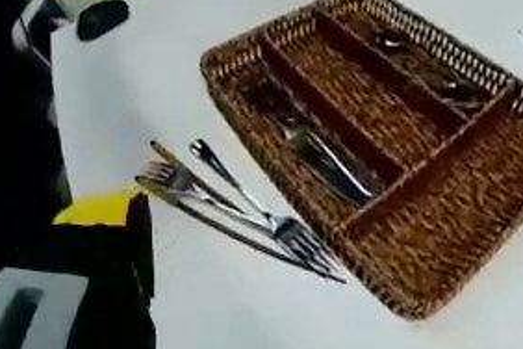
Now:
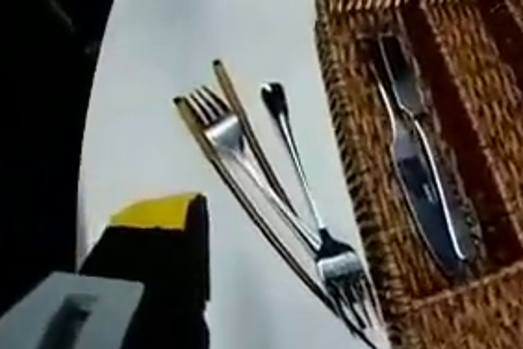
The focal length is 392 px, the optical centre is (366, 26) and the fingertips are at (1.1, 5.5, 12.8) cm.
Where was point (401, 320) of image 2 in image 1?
[346, 248]
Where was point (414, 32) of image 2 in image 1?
[279, 69]
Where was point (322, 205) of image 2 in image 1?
[261, 200]
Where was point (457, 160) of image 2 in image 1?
[339, 137]
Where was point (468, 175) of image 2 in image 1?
[350, 143]
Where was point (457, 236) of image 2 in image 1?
[360, 183]
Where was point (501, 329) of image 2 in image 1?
[428, 233]
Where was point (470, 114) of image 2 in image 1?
[336, 106]
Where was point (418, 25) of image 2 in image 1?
[279, 63]
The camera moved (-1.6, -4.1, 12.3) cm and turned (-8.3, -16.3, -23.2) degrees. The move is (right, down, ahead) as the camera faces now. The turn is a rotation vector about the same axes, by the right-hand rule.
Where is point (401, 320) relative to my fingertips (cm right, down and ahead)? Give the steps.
In image 1: (346, 248)
Lens distortion: too large to triangulate
Depth ≈ 17.1 cm
Right of the camera ≈ 1.9 cm
Down from the camera ≈ 16.2 cm
Offset = (right, down, depth) - fingertips = (1.9, 16.2, 17.1) - (1.1, 5.5, 12.8) = (0.8, 10.7, 4.3) cm
Between the fingers? no
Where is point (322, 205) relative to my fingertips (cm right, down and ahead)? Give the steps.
In image 1: (261, 200)
Lens distortion: large, but it has little effect on this depth
Corrected for the turn = (261, 200) rotated by (8.3, 16.3, 23.2) degrees = (331, 102)
Parallax in y = 102 - 205 = -103 px
Pixels from centre = 102 - 26 = 76 px
Depth = (focal length · move down - pixels from centre · move ahead) / parallax = (392 · (-4.1) - 76 · 12.3) / (-103) = (-1607.2 - 934.8) / (-103) = -2542 / (-103) = 24.7 cm
Right of the camera ≈ -3.0 cm
Down from the camera ≈ 12.2 cm
Offset = (right, down, depth) - fingertips = (-3.0, 12.2, 24.7) - (1.1, 5.5, 12.8) = (-4.1, 6.7, 11.9) cm
Between the fingers? no
